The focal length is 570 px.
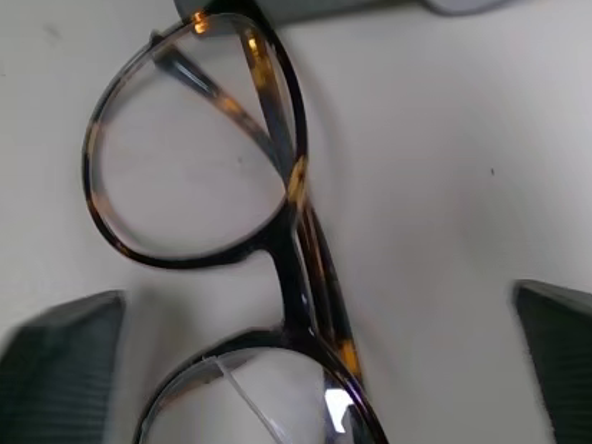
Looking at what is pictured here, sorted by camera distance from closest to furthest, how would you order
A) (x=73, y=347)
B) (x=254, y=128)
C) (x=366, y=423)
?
(x=73, y=347) < (x=366, y=423) < (x=254, y=128)

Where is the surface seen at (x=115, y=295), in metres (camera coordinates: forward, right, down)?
(0.092, -0.030, 0.012)

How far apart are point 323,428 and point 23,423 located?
0.189 ft

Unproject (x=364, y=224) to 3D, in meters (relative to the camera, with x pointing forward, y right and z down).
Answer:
(0.123, 0.015, 0.001)

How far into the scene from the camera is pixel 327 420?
0.103 metres

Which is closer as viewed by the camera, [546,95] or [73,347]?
[73,347]

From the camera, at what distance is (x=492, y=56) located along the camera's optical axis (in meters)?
0.145

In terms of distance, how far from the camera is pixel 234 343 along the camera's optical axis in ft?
0.359

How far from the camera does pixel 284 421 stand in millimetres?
105

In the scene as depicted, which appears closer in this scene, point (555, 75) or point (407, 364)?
point (407, 364)

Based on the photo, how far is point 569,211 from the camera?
13.3cm

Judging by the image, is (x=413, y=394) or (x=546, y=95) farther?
(x=546, y=95)

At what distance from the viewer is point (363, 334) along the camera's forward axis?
111mm

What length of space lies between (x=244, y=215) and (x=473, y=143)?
0.057 meters

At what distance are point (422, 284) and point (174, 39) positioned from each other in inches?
3.04

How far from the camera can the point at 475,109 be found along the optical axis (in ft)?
0.456

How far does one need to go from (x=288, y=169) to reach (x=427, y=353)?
1.88 inches

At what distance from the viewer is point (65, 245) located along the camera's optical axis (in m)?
0.112

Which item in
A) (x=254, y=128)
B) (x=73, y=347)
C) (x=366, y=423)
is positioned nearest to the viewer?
(x=73, y=347)

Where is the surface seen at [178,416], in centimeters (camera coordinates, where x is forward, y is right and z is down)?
(10.4, -2.2, 3.7)

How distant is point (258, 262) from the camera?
119 millimetres

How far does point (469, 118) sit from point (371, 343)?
0.200 ft

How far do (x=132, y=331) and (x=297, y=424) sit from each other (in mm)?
37
